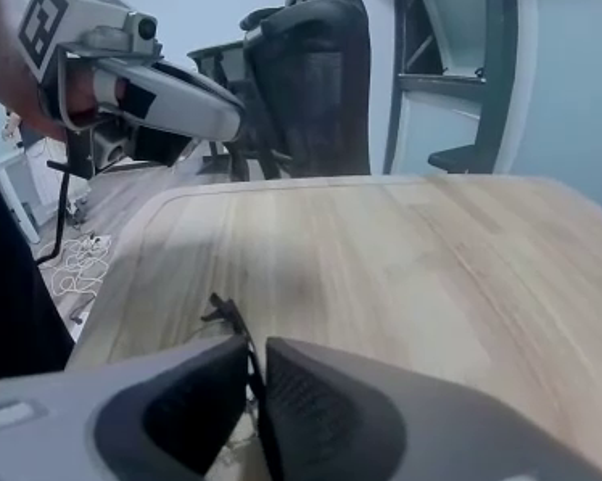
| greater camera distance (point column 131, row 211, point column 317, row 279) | point column 131, row 211 |
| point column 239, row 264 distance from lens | 208 mm |
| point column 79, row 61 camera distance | 87 mm |
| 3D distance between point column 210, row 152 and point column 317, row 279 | 2949 mm |
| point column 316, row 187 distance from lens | 339 mm |
